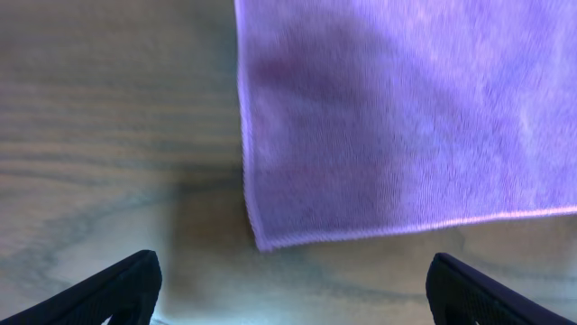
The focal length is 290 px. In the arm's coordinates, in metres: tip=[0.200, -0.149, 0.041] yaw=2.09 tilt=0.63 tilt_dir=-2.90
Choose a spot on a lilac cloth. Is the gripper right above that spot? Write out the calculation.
Lilac cloth: at (409, 97)
Spot straight below the gripper: (269, 247)
Gap right in the image ≈ 0.078 m
Gap up in the image ≈ 0.080 m
Image right, in the arm's axes = (cos(yaw), sin(yaw)) = (cos(2.09), sin(2.09)) = (-0.496, 0.868)
Image up, in the arm's axes = (-sin(yaw), cos(yaw)) = (-0.868, -0.496)
Move = gap right × image right + gap up × image up = 0.078 × (-0.496, 0.868) + 0.080 × (-0.868, -0.496) = (-0.108, 0.028) m
Goal = tip + move = (0.200, -0.149) + (-0.108, 0.028) = (0.092, -0.121) m
Distance to move = √((-0.108)² + 0.028²) = 0.112 m
Lined up (within 0.02 m)? 0.112 ≥ 0.02, so no
